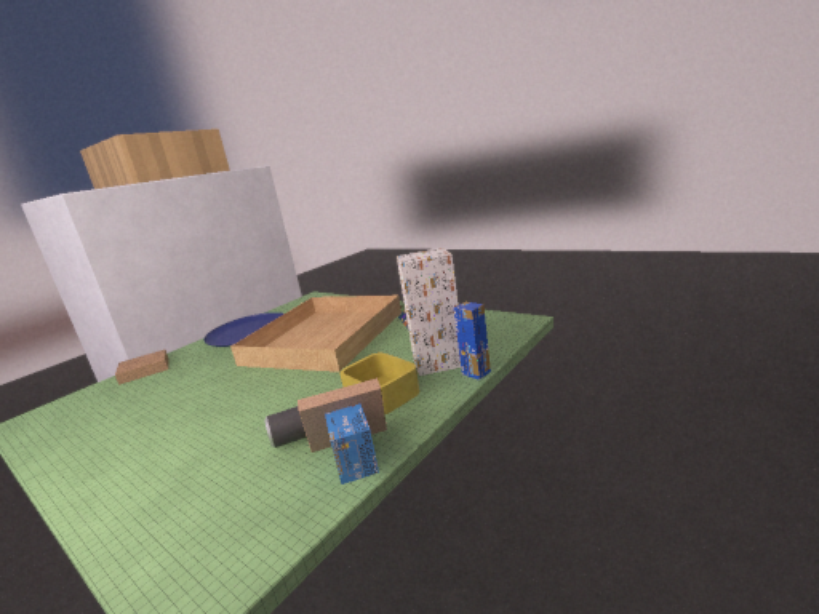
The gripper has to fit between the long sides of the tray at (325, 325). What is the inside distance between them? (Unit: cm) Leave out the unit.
29

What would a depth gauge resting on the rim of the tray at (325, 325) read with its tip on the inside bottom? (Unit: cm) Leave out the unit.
5

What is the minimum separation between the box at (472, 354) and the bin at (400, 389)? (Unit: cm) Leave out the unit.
9

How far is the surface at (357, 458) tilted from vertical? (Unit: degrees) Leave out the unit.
0

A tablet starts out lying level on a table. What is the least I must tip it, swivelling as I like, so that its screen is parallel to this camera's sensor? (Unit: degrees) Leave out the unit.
71

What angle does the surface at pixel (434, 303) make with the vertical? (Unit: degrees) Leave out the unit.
0

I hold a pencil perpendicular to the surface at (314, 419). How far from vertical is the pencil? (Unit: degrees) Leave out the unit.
74

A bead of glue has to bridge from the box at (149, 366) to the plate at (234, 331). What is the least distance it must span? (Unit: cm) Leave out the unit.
9

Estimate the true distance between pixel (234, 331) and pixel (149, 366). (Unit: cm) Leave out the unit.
26

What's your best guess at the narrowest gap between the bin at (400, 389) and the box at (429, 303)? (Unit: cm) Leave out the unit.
3

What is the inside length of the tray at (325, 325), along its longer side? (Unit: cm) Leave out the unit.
34

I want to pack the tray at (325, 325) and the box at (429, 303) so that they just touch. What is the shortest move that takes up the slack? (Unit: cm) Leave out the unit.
15

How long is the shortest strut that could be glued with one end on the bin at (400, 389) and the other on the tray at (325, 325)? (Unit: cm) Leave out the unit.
9

